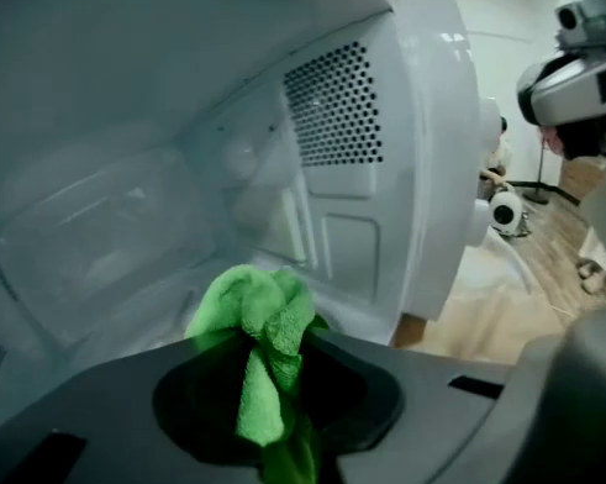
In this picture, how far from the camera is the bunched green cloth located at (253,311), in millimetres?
86 millimeters
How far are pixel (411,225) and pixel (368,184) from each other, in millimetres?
29 millimeters
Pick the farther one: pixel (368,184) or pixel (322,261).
pixel (322,261)
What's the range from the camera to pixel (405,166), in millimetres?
76 millimeters
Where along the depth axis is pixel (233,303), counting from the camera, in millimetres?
88 millimeters
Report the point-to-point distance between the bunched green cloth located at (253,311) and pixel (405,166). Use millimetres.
97 millimeters
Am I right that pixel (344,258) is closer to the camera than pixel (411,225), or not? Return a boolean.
false
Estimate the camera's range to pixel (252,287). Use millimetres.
90 millimeters
